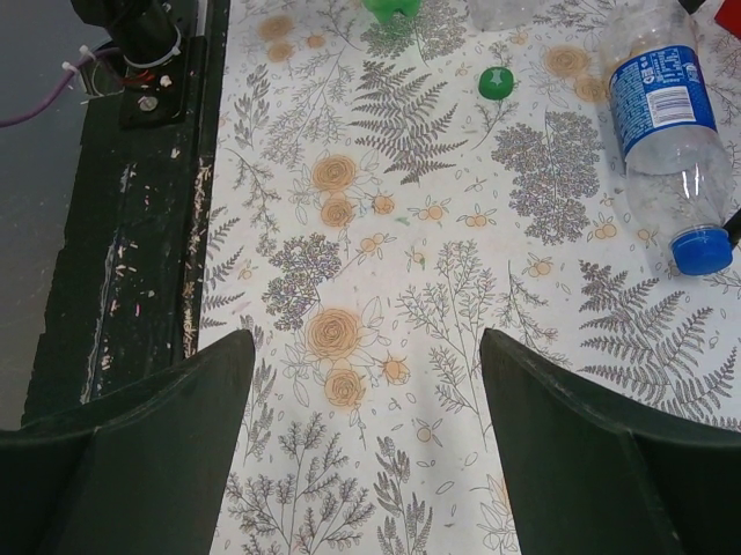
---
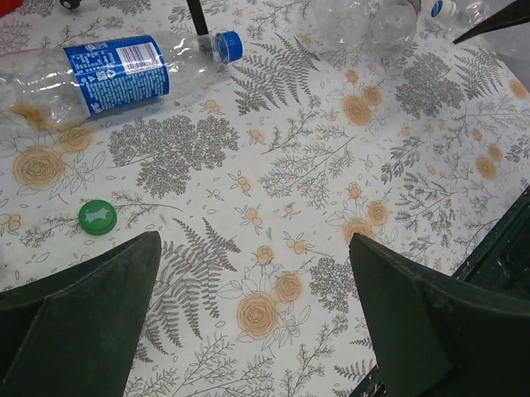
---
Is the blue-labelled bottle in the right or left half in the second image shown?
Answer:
left
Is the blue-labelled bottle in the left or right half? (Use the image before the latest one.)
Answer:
right
